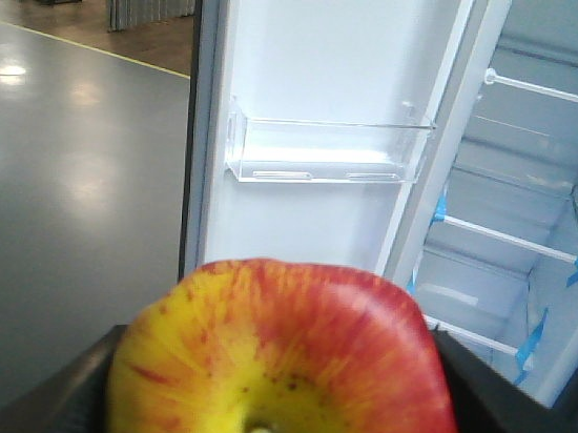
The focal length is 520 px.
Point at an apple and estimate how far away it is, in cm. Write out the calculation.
Pixel: (276, 383)
Endpoints: (108, 382), (445, 382)
Size in the image = 445 - 108 = 337 px
True size ≈ 5.8 cm
Depth = focal length * true size / size in the image = 520 * 5.8 / 337 = 8.9 cm
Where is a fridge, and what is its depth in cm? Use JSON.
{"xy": [428, 144], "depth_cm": 75.5}
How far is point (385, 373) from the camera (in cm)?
8.8
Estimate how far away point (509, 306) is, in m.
1.468
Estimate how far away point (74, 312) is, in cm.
193.3
